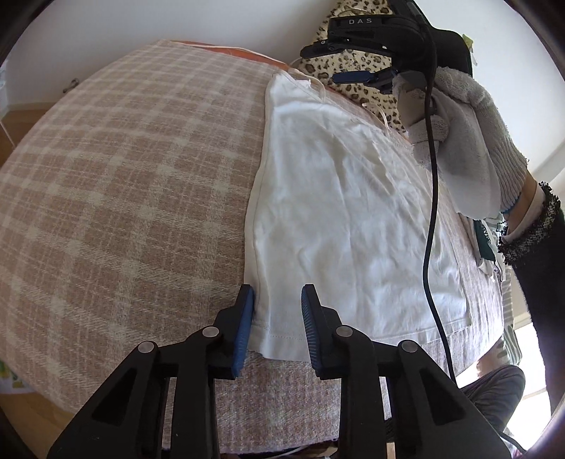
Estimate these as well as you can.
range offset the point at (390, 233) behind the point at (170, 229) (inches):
3.6
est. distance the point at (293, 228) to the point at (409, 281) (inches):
5.6
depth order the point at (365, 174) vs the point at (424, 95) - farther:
point at (365, 174)
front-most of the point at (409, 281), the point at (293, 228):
point at (293, 228)
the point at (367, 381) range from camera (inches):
2.0
